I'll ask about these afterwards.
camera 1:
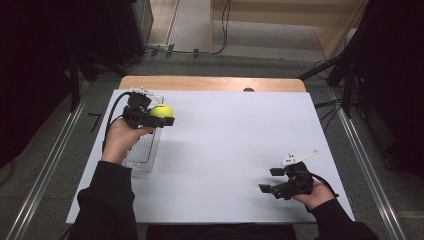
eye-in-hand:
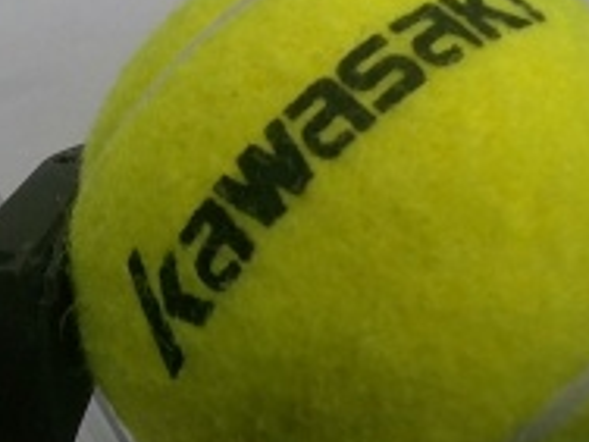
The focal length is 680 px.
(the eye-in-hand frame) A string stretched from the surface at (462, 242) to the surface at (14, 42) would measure 23 cm.
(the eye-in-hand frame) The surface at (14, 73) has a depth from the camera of 24 cm.
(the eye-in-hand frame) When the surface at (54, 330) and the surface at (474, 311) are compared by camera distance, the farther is the surface at (54, 330).
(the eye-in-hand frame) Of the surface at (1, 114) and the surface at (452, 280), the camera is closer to the surface at (452, 280).
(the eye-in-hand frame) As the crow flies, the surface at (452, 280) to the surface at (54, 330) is 5 cm.
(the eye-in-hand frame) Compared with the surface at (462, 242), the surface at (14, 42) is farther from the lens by 19 cm.
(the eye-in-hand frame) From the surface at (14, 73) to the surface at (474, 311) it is 22 cm.
